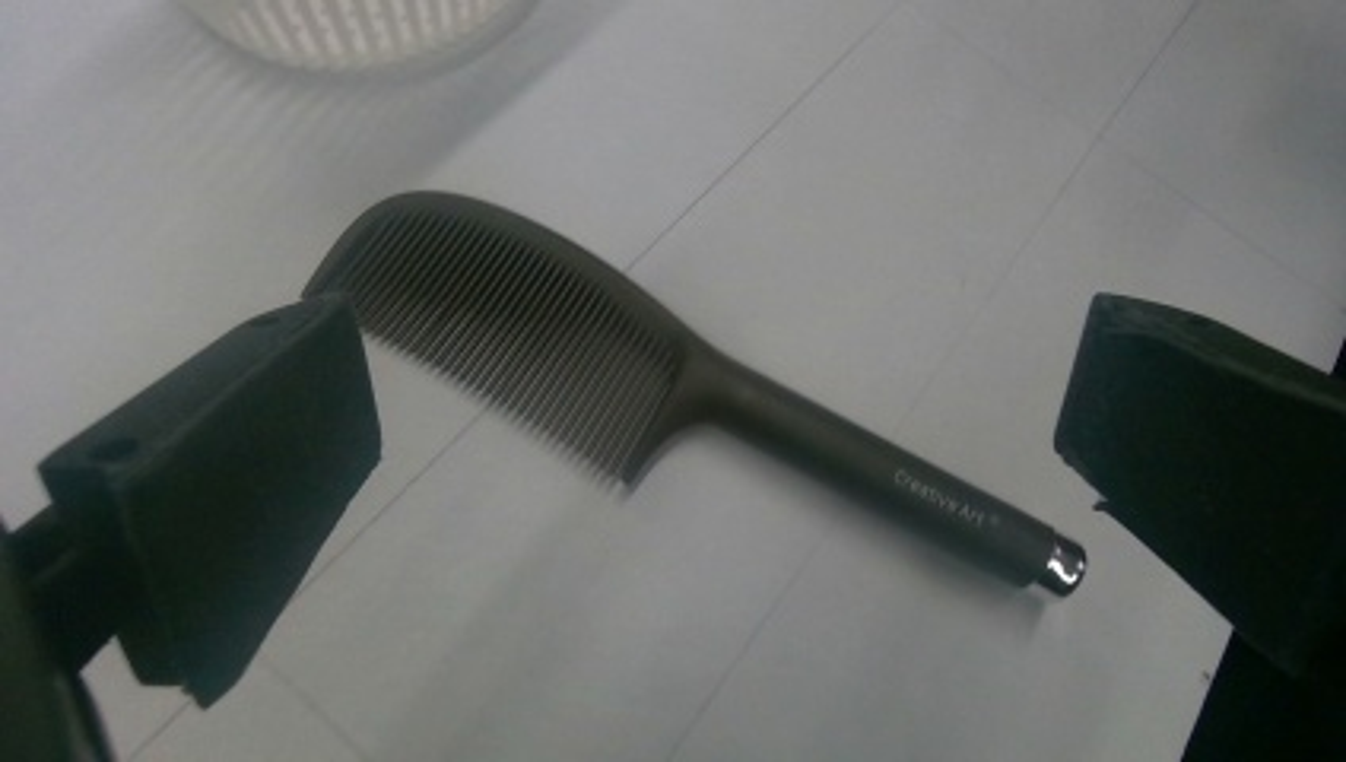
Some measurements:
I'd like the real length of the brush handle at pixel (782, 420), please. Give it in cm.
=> 10.3 centimeters
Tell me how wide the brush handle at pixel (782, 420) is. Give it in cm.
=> 1.6 centimeters
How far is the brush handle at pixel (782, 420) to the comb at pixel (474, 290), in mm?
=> 93 millimeters
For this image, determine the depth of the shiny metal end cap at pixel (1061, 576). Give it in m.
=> 0.172 meters
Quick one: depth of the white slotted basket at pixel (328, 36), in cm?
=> 19.7 centimeters
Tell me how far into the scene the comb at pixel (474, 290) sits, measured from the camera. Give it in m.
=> 0.194 meters
